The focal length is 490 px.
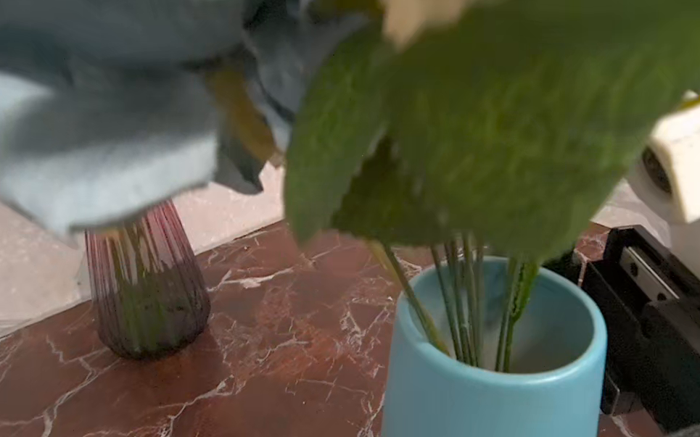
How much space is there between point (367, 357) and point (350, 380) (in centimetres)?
3.2

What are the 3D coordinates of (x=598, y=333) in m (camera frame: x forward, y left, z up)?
(0.152, -0.081, -0.035)

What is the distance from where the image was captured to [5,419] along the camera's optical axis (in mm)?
417

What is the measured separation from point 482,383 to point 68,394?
0.43 meters

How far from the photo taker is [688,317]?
167 millimetres

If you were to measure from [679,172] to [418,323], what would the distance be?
90 millimetres

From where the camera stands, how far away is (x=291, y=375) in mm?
448

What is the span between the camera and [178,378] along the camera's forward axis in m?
0.45

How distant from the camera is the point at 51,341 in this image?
50.1 cm

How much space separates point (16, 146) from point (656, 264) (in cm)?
21.9

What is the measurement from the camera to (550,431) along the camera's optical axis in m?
0.14

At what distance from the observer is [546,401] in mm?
138

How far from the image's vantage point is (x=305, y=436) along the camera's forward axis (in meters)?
0.39

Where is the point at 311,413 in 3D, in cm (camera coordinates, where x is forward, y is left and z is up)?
(40.9, 3.1, -15.5)

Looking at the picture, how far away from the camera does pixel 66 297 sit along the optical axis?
0.59 meters

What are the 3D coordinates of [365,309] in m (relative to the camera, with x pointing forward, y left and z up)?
(0.531, -0.019, -0.095)
